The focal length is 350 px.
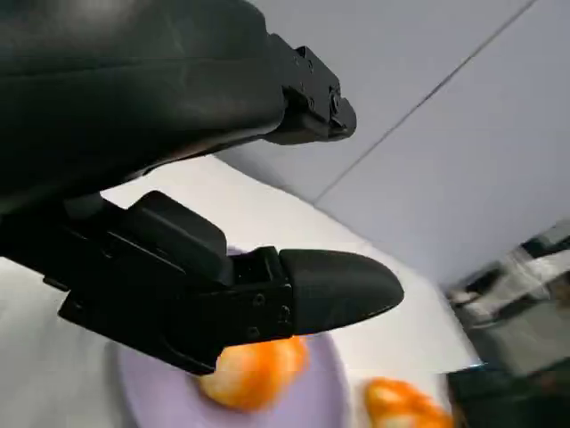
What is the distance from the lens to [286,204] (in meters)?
0.504

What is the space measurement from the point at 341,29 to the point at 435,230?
1.092 feet

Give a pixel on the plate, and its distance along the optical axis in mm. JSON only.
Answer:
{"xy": [312, 405], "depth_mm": 270}

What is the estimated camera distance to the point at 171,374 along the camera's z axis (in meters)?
0.222

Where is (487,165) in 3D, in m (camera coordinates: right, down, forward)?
(0.276, -0.070, 0.487)

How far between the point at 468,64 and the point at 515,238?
0.980ft

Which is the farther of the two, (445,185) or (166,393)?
(445,185)

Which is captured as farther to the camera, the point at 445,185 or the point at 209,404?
the point at 445,185

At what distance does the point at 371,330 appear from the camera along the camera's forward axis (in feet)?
1.336

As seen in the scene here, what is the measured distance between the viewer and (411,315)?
49.3cm

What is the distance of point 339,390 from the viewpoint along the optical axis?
0.953 ft

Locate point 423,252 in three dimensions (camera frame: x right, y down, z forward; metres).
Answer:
(0.223, 0.063, 0.584)

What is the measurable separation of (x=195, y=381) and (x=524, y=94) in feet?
1.574

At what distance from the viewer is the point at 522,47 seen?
1.311 ft

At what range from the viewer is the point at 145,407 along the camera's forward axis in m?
0.197

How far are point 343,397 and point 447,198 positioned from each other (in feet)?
1.152

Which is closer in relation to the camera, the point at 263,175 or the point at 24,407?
the point at 24,407

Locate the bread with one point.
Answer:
[254, 371]

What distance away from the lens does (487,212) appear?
0.533 m
